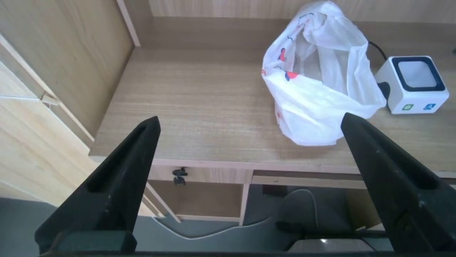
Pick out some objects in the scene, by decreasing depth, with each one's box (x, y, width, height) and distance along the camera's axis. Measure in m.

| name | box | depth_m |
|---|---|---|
| white plastic bag | [261, 1, 125, 145] | 0.571 |
| white cube device | [375, 56, 75, 58] | 0.471 |
| wooden cabinet | [0, 0, 456, 224] | 0.448 |

